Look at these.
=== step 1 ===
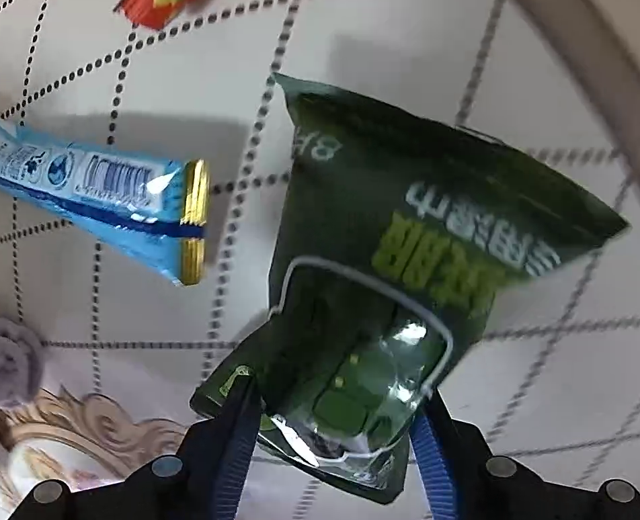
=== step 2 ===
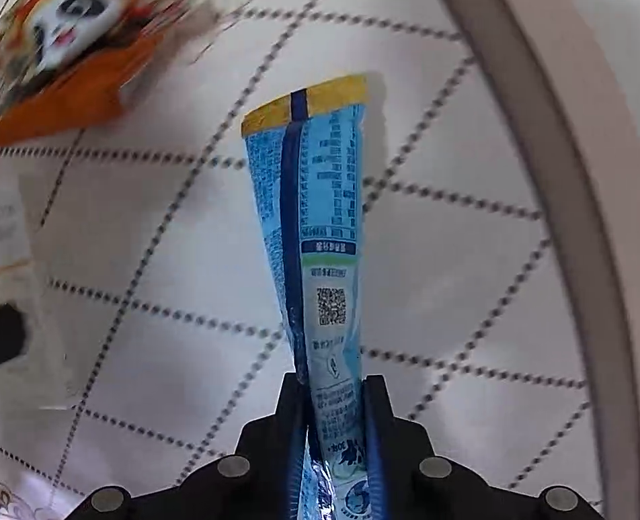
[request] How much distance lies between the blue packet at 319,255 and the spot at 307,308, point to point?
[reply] A straight line from the blue packet at 319,255 to the spot at 307,308 would be 0.5 inches long.
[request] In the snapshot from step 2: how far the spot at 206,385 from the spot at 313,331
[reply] Measured point to point, the spot at 206,385 and the spot at 313,331 are 2.6 inches apart.
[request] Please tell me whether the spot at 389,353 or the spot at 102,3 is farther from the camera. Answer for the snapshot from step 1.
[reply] As for the spot at 389,353 and the spot at 102,3, the farther away is the spot at 102,3.
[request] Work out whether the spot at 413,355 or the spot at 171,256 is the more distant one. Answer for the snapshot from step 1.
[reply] Between the spot at 413,355 and the spot at 171,256, the more distant from the lens is the spot at 171,256.
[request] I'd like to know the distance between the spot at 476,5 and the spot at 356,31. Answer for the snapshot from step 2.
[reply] The actual distance between the spot at 476,5 and the spot at 356,31 is close to 1.7 inches.
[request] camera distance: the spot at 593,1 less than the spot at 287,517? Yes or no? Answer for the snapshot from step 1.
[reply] yes
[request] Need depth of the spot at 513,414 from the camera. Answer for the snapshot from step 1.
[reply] The distance from the camera to the spot at 513,414 is 5.2 inches.
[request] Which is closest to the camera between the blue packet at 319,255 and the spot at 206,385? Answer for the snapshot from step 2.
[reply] For the blue packet at 319,255 versus the spot at 206,385, closer to the camera is the blue packet at 319,255.
